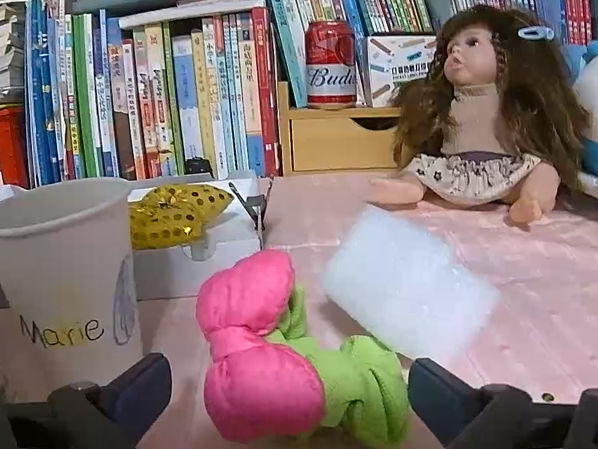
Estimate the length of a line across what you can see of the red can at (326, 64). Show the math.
True size ≈ 6.2 cm
Edge pixels: (306, 65), (355, 64)
Size in pixels = √((355 - 306)² + (65 - 64)²) = 49 px
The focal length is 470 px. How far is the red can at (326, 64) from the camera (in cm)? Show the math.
Depth = focal length × true size / size in pixels = 470 × 6.2 / 49 = 59.5 cm
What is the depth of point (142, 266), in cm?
27.8
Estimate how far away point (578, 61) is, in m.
0.450
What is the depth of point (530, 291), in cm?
27.1
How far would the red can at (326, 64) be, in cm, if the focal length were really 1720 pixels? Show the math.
Depth = focal length × true size / size in pixels = 1720 × 6.2 / 49 = 217.6 cm
